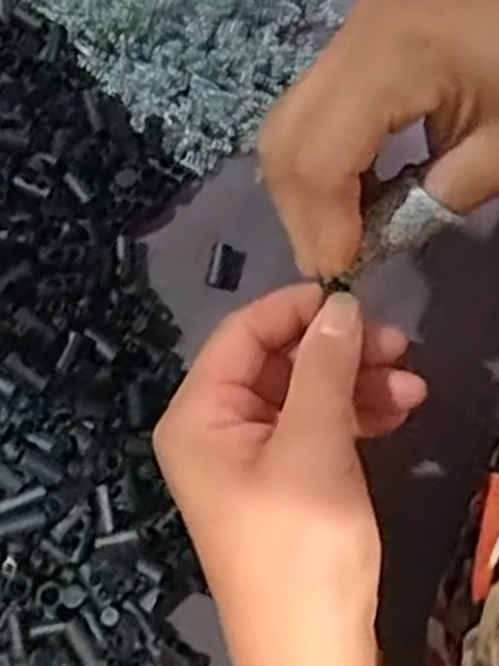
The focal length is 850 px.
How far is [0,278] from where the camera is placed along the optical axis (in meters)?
0.322

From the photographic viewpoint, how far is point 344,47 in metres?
0.237

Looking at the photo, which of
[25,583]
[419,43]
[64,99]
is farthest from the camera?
[64,99]

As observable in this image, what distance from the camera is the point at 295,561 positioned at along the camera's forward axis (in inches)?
9.79

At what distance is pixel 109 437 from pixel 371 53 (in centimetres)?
17.7

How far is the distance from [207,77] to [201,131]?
0.024 meters

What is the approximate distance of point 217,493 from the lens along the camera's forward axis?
0.856 feet

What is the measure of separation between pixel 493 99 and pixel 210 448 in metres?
0.134

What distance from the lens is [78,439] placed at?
1.059ft

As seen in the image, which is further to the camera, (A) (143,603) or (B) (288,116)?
(A) (143,603)

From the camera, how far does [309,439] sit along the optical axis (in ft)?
0.843

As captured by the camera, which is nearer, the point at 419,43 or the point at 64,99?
the point at 419,43

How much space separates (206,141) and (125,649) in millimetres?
209

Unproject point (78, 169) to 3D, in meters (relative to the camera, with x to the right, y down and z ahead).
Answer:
(-0.072, -0.068, 0.348)

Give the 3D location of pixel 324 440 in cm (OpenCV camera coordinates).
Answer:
(2.2, 3.2, 25.8)

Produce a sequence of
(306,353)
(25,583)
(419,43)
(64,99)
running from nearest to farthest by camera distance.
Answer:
(419,43) → (306,353) → (25,583) → (64,99)

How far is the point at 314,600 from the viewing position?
250 millimetres

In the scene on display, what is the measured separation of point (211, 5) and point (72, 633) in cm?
25.9

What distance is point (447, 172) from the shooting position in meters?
0.260

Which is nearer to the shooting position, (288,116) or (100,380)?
(288,116)

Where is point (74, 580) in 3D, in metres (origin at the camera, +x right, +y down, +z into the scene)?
(-0.066, 0.093, 0.325)

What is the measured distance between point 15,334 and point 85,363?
0.102ft

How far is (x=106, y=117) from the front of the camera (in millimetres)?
353
